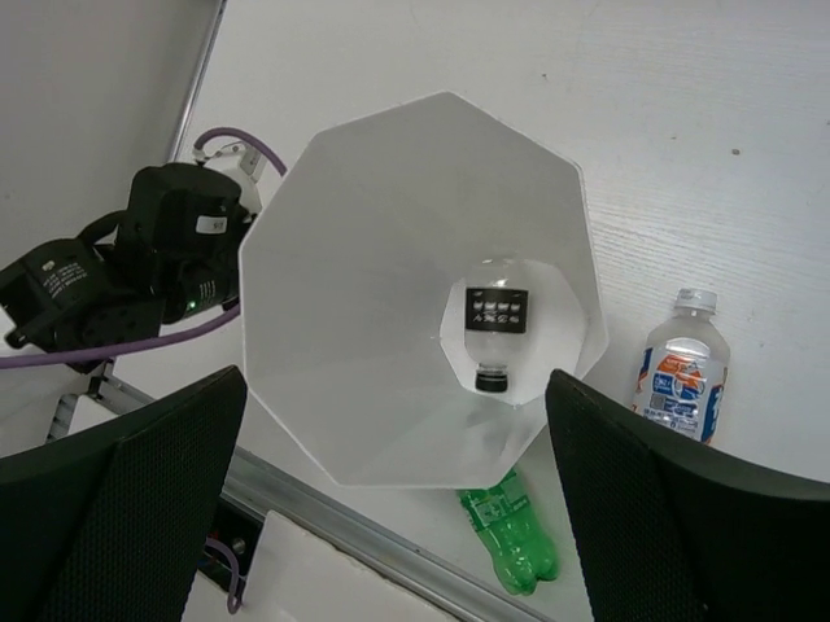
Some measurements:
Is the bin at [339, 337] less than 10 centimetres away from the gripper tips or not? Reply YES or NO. NO
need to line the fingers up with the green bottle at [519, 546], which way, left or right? right
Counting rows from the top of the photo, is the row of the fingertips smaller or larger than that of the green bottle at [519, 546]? smaller
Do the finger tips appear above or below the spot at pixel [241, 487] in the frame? above
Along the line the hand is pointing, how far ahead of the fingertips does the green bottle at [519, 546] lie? about 5 centimetres
